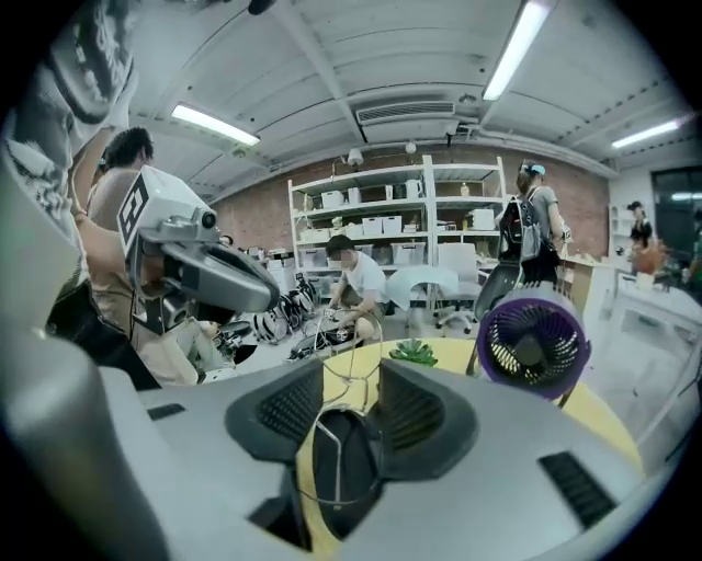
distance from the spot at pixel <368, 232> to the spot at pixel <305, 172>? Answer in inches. 76.1
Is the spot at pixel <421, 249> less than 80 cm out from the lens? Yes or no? no
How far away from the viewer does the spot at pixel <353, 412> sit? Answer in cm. 20.6
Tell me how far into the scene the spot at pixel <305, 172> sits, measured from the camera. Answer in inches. 110.1
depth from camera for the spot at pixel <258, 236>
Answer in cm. 343.7
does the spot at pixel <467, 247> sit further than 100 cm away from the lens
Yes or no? yes
